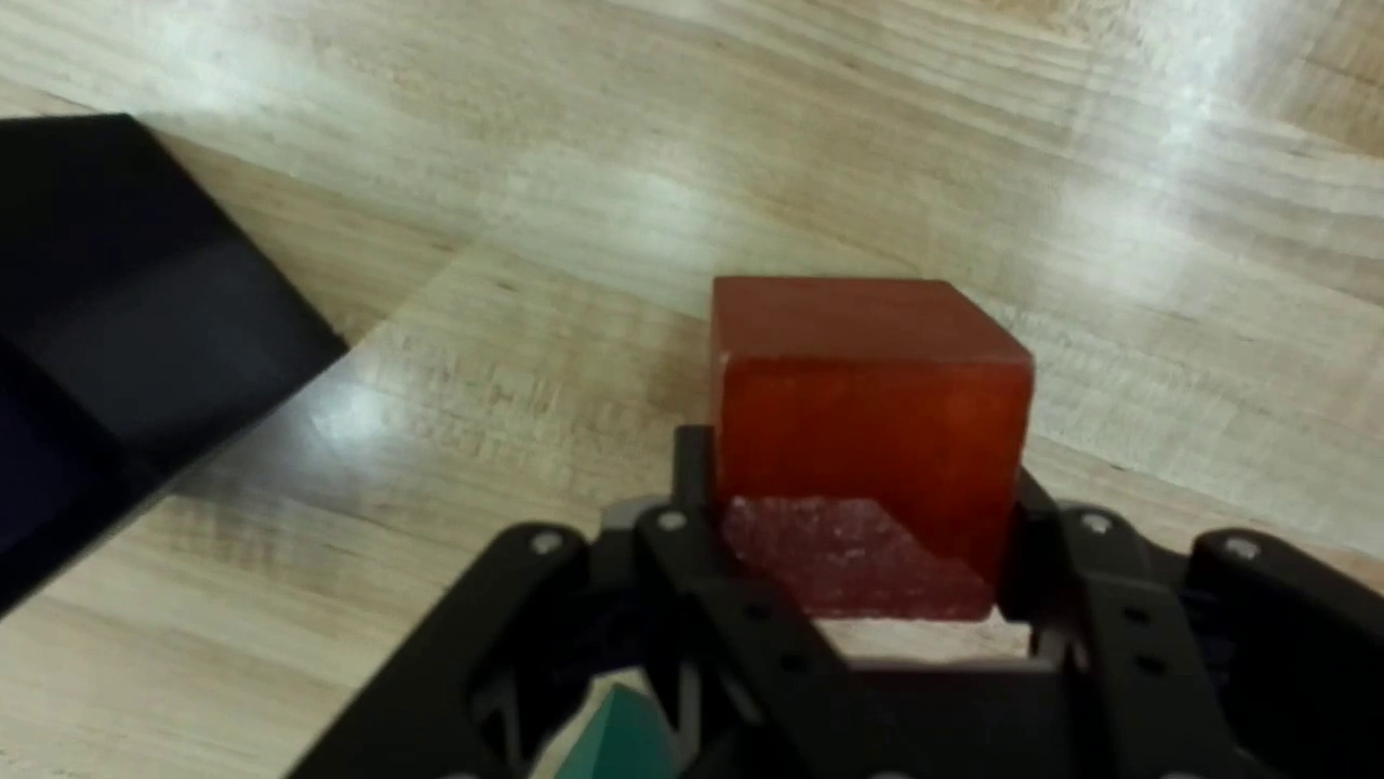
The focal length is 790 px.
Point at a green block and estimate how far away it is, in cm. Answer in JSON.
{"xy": [631, 744], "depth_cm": 19.7}
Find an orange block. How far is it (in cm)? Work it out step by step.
Location: (872, 380)
Edge pixels: (717, 444), (1020, 451)
Size in pixels = √((1020 - 717)² + (451 - 444)²) = 303 px
Real size ≈ 4.8 cm
Depth = focal length × real size / size in pixels = 790 × 4.8 / 303 = 12.5 cm
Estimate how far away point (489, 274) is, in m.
0.175
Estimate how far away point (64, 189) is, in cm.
13.8
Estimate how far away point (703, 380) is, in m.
0.181
